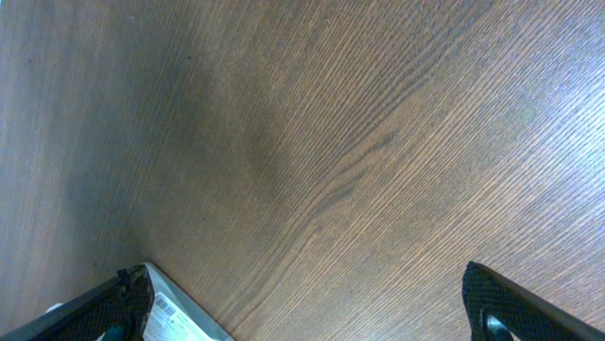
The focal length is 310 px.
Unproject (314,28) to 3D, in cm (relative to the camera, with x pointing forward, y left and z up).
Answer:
(22.7, -1.1, 10.4)

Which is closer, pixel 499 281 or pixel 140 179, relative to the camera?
pixel 499 281

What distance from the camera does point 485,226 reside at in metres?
0.217

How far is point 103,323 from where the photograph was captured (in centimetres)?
7.5

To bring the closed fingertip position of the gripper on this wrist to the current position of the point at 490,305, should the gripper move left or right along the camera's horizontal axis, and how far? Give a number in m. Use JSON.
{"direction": "right", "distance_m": 0.048}

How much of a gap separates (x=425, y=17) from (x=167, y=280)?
351mm

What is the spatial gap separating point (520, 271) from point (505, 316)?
0.185m

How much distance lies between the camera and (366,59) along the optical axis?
219mm

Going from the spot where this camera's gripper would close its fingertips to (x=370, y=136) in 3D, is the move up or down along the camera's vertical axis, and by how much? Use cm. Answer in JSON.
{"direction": "up", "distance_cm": 5.9}

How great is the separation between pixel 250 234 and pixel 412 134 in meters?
0.171

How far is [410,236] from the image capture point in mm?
238

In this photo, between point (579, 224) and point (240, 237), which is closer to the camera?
point (579, 224)

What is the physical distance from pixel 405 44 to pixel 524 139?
99 millimetres

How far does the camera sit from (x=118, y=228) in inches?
14.25

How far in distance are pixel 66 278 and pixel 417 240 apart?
1.555 ft

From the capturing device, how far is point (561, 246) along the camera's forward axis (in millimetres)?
203

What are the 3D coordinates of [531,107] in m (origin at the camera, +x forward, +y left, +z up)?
(0.191, -0.146, 0.039)

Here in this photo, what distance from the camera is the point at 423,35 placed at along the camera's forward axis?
20.3 centimetres

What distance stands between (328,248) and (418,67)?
16.0cm

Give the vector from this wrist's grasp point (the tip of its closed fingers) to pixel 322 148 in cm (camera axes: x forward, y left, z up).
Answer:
(15.2, -1.9, 5.2)

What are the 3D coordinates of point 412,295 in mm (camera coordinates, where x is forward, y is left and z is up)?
(249, -92, -102)

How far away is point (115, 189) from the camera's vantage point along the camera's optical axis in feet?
1.140

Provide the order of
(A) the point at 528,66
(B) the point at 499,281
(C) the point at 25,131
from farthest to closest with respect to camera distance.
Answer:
(C) the point at 25,131 → (A) the point at 528,66 → (B) the point at 499,281

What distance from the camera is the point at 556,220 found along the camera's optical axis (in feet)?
0.658

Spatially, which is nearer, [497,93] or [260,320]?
[497,93]

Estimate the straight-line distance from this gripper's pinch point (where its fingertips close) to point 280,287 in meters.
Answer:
0.216

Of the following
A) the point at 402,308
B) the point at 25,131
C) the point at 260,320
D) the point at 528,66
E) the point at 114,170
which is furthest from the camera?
the point at 25,131
